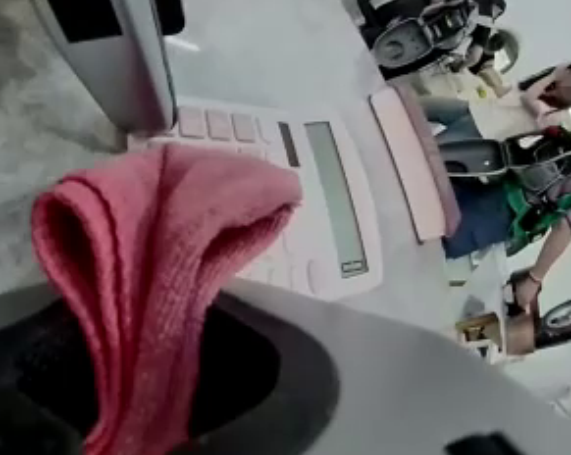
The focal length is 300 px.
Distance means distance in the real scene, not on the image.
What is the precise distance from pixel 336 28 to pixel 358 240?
427 millimetres

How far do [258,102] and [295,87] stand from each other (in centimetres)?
7.3

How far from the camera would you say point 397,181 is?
43.7 centimetres

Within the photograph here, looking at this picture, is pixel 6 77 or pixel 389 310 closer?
pixel 6 77

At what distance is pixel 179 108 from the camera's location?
0.136m

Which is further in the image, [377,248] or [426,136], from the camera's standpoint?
[426,136]

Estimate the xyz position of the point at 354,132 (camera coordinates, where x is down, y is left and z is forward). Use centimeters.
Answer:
(-10.6, -8.5, 35.7)

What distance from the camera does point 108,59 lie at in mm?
79

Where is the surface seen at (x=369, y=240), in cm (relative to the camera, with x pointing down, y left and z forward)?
(0.9, -5.3, 20.4)

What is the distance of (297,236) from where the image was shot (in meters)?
0.177

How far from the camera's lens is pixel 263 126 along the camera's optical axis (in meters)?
0.176

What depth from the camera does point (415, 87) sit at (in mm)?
2784

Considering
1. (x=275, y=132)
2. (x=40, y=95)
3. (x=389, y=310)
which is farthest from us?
(x=389, y=310)

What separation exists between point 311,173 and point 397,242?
0.226 metres

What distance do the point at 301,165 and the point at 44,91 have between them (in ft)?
0.503

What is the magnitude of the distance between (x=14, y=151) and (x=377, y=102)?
17.95 inches

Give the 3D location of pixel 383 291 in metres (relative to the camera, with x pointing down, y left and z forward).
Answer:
(0.064, -0.097, 0.323)

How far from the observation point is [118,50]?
0.077 metres

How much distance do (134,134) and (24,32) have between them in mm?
80

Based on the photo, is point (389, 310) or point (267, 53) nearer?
point (267, 53)

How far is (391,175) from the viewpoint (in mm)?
423

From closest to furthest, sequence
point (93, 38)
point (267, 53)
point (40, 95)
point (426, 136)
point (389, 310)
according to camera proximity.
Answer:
point (93, 38), point (40, 95), point (267, 53), point (389, 310), point (426, 136)

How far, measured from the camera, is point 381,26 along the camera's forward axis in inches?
112.02
